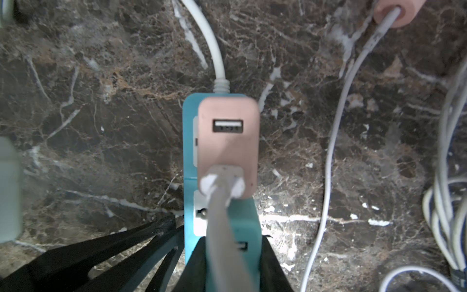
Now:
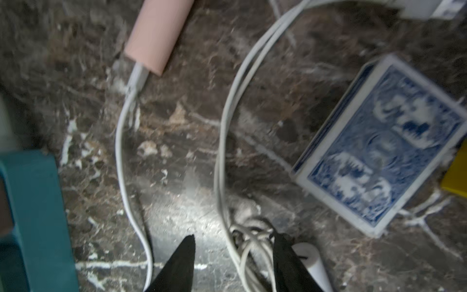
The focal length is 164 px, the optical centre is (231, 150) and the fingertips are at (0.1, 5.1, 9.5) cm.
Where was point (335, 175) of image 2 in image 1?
out of view
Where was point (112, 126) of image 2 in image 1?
[321, 76]
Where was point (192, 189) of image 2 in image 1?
[391, 145]
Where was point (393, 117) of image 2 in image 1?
out of view
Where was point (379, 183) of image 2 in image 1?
out of view
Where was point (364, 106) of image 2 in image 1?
out of view
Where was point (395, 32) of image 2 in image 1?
out of view
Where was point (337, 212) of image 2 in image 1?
out of view
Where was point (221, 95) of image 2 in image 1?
[444, 51]
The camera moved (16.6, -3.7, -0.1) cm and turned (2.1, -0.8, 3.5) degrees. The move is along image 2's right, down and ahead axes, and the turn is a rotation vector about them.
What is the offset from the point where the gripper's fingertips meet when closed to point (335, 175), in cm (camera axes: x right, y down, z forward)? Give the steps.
In image 1: out of view, so can't triangulate
Depth ≈ 10.7 cm
Right of the camera = (x - centre x) · depth / focal length = (335 - 231) · 10.7 / 164 = 6.8 cm
Down from the camera = (y - centre y) · depth / focal length = (175 - 150) · 10.7 / 164 = 1.6 cm
From the fingertips = (right, down, depth) - fingertips = (6.8, 1.6, 10.7) - (0.1, 5.1, 9.5) = (6.7, -3.5, 1.2) cm
Is that point where the fingertips would close? no
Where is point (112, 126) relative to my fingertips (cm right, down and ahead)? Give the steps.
In image 1: (321, 76)
Lens distortion: small
Corrected for the turn = (321, 76) rotated by (-2.1, 0.8, -3.5) degrees = (318, 77)
Parallax in x = 318 - 112 = 206 px
Pixels from centre = 318 - 231 = 87 px
Depth = (focal length · move right - pixels from centre · move ahead) / parallax = (164 · 16.6 - 87 · (-0.1)) / 206 = (2722.4 - (-8.7)) / 206 = 2731.1 / 206 = 13.3 cm
Right of the camera ≈ -9.6 cm
Down from the camera ≈ -1.8 cm
From the fingertips = (right, down, depth) - fingertips = (-9.6, -1.8, 13.3) - (0.1, 5.1, 9.5) = (-9.7, -6.9, 3.8) cm
Is that point where the fingertips would close? no
